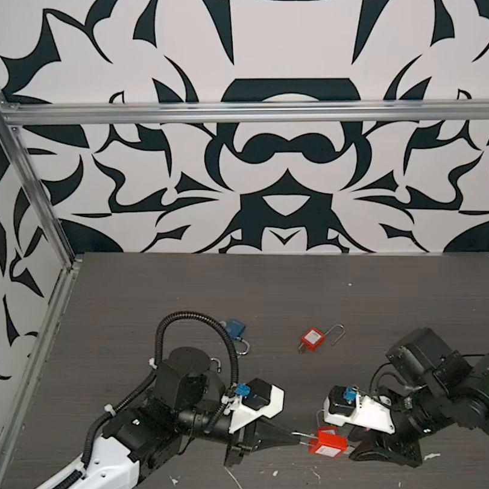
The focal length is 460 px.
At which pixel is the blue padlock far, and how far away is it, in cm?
(234, 328), 107.8 cm
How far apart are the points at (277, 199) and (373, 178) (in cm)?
24.3
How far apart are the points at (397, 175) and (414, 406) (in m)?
0.695
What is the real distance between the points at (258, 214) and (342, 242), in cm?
25.5
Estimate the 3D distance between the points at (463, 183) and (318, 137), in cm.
38.5
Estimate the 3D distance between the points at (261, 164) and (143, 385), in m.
0.662
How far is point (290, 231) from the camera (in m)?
1.231
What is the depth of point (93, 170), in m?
1.085
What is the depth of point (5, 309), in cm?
101.0
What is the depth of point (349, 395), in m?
0.589
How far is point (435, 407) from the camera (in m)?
0.566
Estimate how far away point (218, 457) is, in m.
0.643
